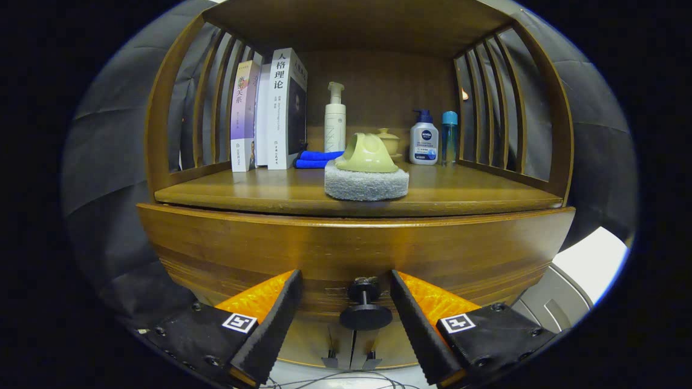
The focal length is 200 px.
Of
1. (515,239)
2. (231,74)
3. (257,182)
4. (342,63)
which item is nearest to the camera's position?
(515,239)

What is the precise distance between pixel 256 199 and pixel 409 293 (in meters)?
0.135

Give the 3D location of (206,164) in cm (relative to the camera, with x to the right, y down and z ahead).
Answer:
(-24.0, -5.9, 27.6)

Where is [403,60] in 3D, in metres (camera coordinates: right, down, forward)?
(0.151, -0.412, 0.393)

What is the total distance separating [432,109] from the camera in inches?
16.95

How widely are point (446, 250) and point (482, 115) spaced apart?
0.381 meters

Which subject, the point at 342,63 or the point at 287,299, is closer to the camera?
the point at 287,299

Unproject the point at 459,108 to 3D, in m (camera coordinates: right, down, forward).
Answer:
(0.296, -0.260, 0.411)

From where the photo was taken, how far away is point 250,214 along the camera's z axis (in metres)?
0.144

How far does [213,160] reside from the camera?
0.970ft

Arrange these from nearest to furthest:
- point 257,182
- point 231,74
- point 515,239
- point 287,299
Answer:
point 287,299, point 515,239, point 257,182, point 231,74

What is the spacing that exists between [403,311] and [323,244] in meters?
0.074

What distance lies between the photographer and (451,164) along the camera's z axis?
0.390 meters

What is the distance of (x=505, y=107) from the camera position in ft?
0.763

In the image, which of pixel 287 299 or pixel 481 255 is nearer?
pixel 287 299

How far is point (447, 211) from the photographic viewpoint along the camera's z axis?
0.458ft

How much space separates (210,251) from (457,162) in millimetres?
533

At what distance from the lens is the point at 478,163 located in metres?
0.360

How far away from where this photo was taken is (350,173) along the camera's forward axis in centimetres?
15.1

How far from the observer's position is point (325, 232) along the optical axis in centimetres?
12.7

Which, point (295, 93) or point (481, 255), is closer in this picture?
point (481, 255)

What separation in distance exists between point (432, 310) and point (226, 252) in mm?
155

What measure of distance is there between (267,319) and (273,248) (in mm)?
68
